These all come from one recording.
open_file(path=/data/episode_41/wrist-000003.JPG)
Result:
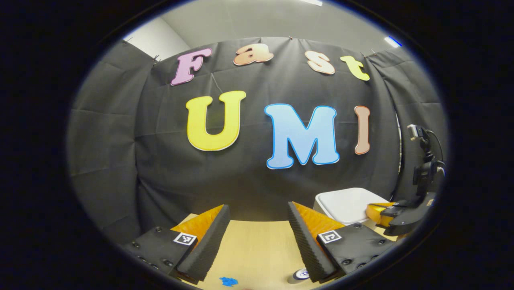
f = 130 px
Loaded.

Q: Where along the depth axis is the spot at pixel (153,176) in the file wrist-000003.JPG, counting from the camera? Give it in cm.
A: 65.5 centimetres.
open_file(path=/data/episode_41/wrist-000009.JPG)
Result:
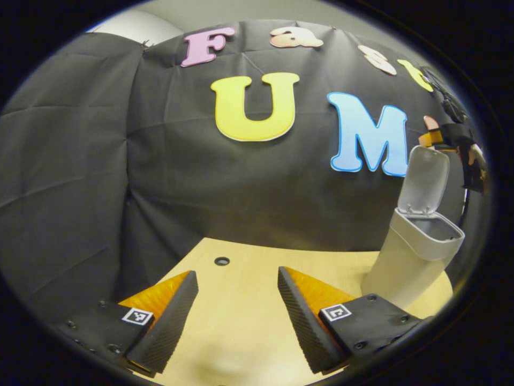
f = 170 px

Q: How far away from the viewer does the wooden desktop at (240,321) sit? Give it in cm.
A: 33.3 centimetres.
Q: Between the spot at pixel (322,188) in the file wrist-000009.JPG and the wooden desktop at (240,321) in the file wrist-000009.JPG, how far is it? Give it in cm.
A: 56.6 centimetres.
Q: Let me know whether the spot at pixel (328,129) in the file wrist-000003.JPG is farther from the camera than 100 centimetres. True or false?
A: False.
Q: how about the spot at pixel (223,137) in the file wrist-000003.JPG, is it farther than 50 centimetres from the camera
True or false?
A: True.
